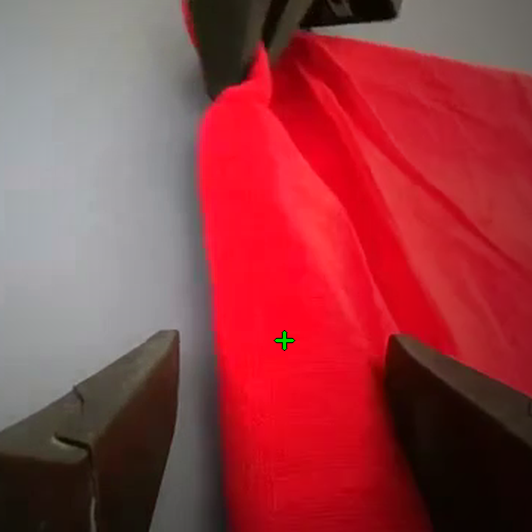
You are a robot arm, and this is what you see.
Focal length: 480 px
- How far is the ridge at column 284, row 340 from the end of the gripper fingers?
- 4mm
